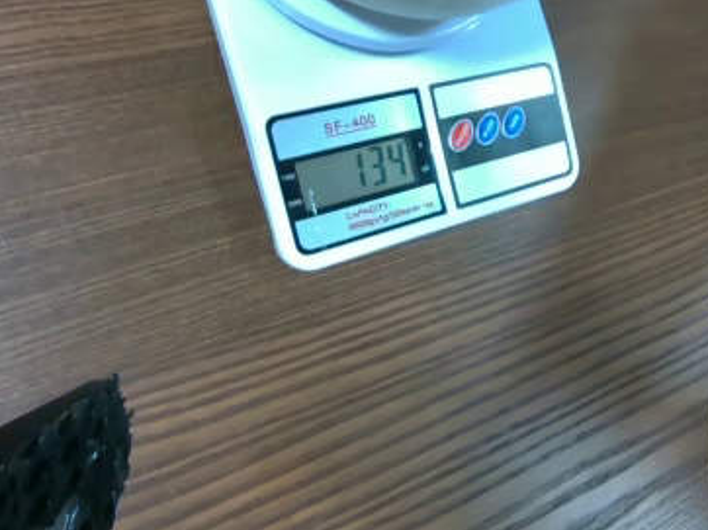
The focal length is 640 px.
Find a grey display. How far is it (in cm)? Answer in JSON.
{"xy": [368, 171], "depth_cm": 26.2}
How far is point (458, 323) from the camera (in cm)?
28.8
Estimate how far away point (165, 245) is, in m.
0.241
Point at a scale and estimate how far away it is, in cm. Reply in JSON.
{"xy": [407, 118], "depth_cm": 27.0}
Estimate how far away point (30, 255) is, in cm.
22.2
